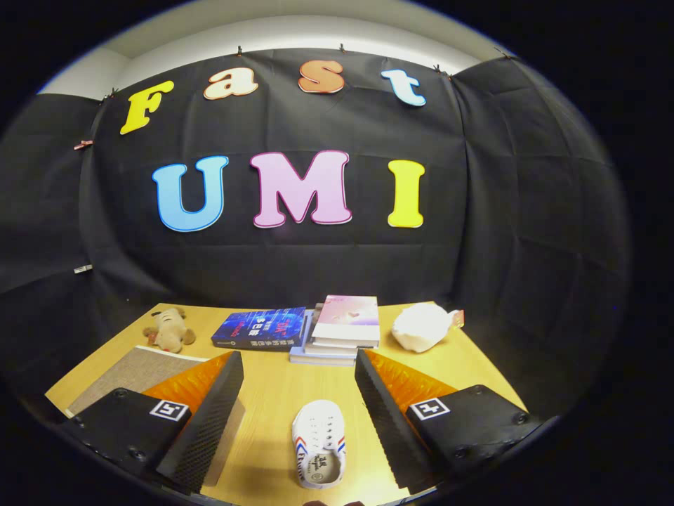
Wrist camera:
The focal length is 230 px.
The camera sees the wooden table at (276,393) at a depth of 0.402 m.
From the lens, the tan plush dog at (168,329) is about 0.505 m away.
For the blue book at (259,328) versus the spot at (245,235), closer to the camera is the blue book at (259,328).
